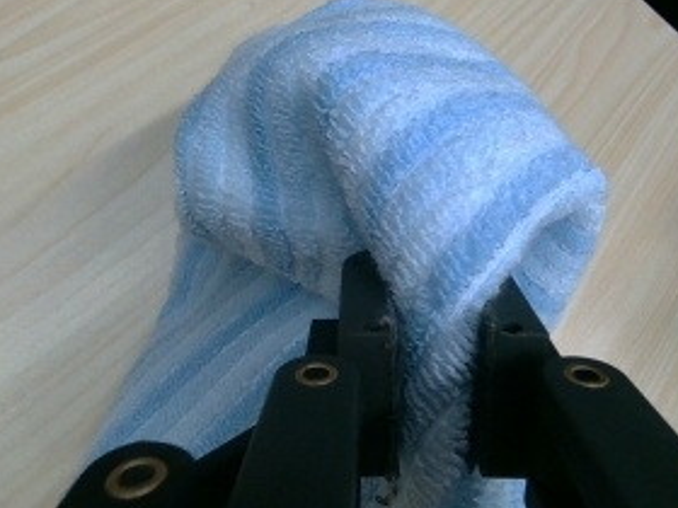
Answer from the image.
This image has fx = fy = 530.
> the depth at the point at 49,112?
204 mm
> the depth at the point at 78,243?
190 mm
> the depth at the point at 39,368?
173 mm
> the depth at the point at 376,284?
92 mm
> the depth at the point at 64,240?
189 mm
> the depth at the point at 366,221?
90 mm
